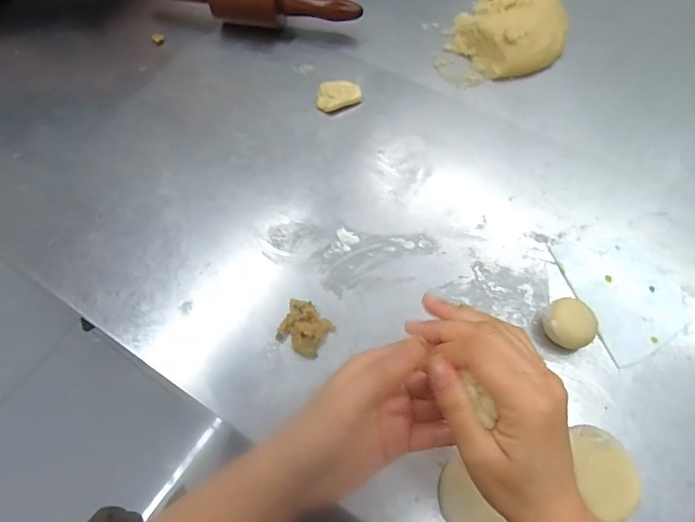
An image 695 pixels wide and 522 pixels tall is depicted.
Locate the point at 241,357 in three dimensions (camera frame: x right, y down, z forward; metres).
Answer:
(-0.097, 0.089, 0.424)

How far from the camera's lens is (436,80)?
0.58 metres

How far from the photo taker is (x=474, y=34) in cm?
57.8

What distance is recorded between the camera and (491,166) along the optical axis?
51.1 cm

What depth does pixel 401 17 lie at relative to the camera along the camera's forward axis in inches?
24.95

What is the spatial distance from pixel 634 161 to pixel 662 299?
16.5 centimetres

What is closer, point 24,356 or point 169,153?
point 169,153

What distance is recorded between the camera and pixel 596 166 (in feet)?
1.66

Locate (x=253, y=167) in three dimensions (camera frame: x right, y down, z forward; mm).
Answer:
(-106, -105, 520)

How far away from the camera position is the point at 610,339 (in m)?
0.42

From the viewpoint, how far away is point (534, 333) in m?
0.43

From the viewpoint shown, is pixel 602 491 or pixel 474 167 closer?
pixel 602 491

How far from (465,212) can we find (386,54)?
10.21 inches

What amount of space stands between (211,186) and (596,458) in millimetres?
445

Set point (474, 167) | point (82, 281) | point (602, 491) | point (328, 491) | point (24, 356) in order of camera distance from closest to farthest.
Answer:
point (328, 491), point (602, 491), point (82, 281), point (474, 167), point (24, 356)

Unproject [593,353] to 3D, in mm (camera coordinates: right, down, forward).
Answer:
(222, 83, 418)

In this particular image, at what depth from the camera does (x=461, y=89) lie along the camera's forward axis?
1.872ft

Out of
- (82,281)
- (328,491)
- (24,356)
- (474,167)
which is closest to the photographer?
(328,491)

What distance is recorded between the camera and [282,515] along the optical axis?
0.26 metres

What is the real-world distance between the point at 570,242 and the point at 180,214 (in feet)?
1.33

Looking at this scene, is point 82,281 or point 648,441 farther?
point 82,281

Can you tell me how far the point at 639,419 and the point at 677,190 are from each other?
0.832ft

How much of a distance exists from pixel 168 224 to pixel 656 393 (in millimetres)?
486
